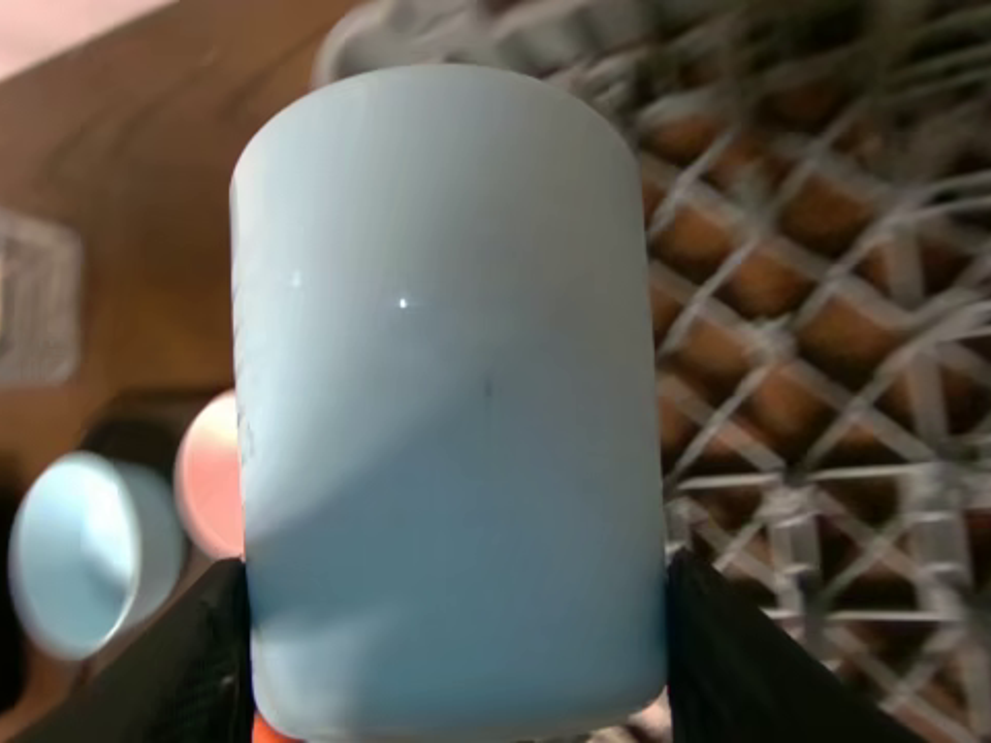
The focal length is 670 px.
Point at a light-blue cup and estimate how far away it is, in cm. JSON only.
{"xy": [98, 535], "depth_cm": 46.7}
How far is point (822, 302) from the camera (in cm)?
27.9
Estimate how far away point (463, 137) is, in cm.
7.6
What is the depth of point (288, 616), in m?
0.08
